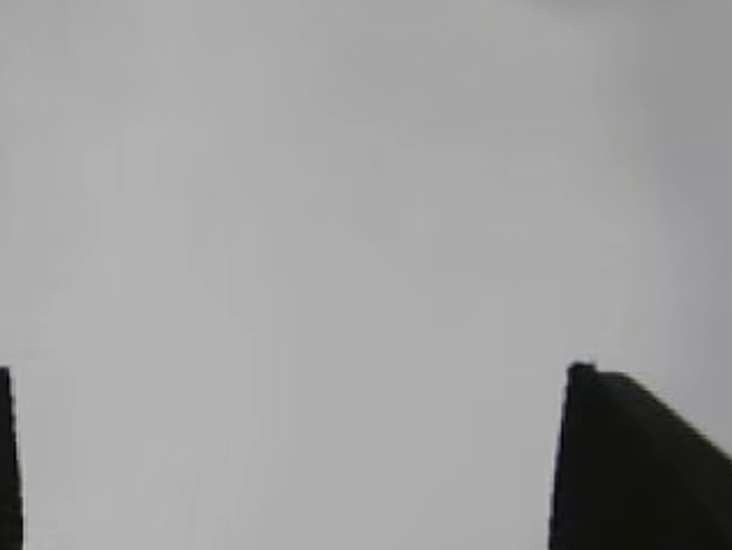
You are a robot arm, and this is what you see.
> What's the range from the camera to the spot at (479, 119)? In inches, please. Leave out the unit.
12.9
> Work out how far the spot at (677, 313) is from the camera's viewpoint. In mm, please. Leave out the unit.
311
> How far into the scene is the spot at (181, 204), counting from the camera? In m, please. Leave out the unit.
0.349
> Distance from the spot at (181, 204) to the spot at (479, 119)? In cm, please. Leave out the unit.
9.5
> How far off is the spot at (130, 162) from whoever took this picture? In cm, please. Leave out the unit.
35.5
